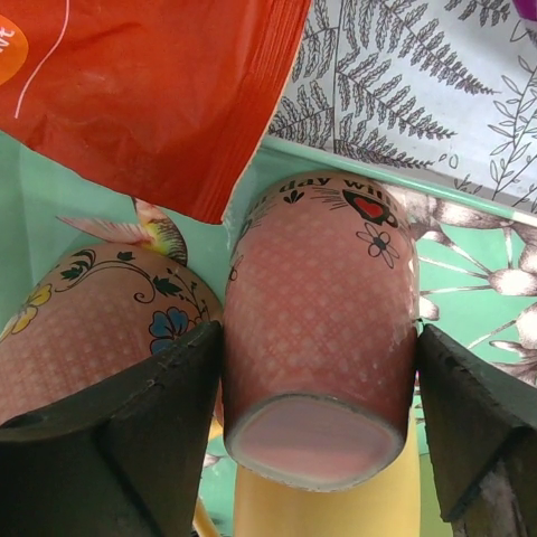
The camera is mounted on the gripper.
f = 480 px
[request] What's the physical length of the mug near (320, 312)? Tell me briefly.
[reply] Looks like 97mm.
[request] How distant is the mug near (320, 312) from the orange snack bag near (132, 86)? Tell me briefly.
[reply] About 78mm apart.
[request] What's the minimum gripper opening that fits around the mug near (320, 312)? Tell me briefly.
[reply] About 54mm across.
